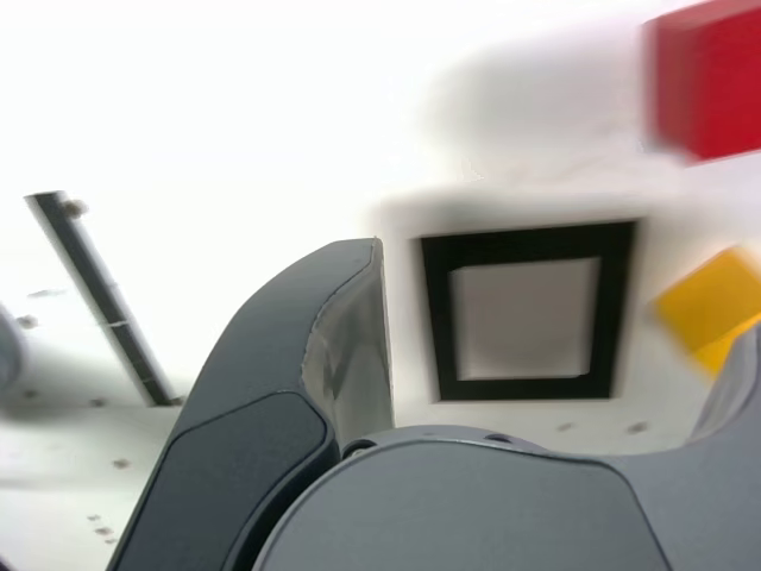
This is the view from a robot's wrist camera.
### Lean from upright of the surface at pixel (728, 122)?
86 deg

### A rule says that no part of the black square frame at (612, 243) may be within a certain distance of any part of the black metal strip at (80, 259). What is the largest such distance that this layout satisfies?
17.2 cm

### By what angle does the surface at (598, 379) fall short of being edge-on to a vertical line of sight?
90 deg

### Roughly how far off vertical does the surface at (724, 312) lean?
12 deg

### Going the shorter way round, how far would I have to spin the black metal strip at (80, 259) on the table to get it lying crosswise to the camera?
80 deg

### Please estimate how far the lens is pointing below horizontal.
57 deg

